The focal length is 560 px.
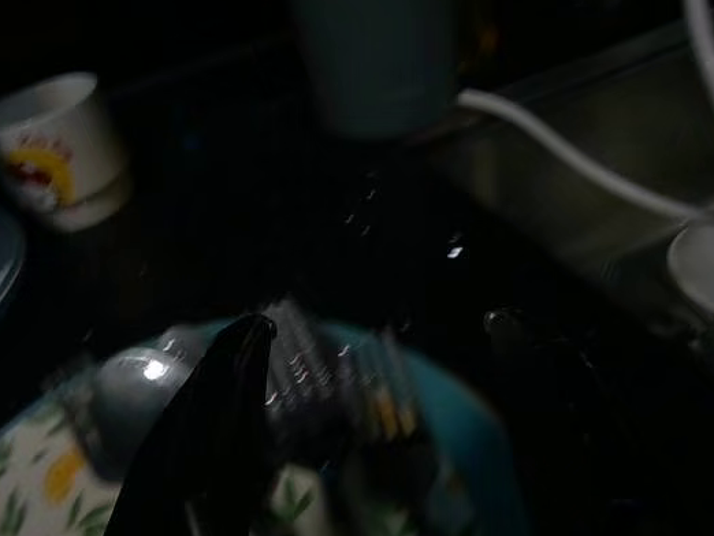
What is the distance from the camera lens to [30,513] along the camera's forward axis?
0.18 meters

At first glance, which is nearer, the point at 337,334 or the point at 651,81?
the point at 337,334

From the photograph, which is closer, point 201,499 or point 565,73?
point 201,499

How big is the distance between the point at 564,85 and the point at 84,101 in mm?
370

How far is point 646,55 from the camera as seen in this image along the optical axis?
494mm

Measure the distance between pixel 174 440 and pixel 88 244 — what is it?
310mm

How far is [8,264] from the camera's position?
31.5 centimetres

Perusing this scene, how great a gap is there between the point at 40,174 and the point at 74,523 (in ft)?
0.79

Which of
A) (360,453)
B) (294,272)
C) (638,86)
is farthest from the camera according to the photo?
(638,86)

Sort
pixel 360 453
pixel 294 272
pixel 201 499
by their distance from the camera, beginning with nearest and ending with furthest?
1. pixel 201 499
2. pixel 360 453
3. pixel 294 272

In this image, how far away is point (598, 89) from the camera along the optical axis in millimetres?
470

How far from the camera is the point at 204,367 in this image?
8.9cm

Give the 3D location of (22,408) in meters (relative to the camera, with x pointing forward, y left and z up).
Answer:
(0.235, 0.144, -0.060)

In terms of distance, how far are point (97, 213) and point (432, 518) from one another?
300 millimetres

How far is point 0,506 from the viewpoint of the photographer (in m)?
0.19

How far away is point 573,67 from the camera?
0.48m

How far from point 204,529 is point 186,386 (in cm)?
2.7

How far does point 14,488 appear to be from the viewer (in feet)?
0.63

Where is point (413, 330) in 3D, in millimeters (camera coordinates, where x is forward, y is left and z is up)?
(235, -23, -26)

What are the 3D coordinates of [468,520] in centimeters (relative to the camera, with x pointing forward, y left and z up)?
(16.5, -3.2, -7.4)

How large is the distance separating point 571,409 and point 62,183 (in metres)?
0.35

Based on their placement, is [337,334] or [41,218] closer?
[337,334]

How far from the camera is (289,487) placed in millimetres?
178
